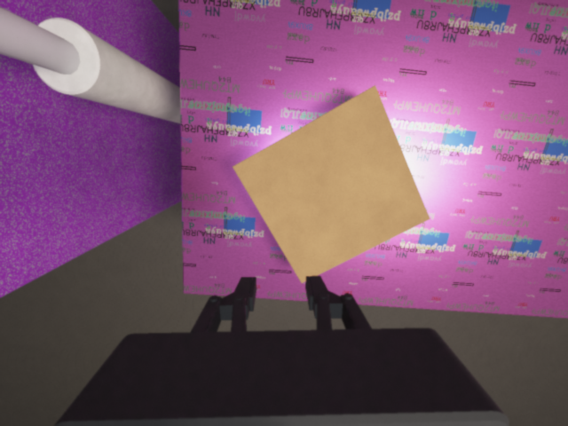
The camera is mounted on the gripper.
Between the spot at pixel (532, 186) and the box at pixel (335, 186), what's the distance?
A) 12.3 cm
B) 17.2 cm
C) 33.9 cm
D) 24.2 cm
C)
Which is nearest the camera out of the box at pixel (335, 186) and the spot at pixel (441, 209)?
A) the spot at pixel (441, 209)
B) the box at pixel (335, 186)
B)
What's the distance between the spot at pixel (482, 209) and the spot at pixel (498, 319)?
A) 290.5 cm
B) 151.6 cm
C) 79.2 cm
B)
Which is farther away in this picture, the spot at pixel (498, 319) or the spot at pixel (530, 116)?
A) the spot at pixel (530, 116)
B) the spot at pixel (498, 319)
B)
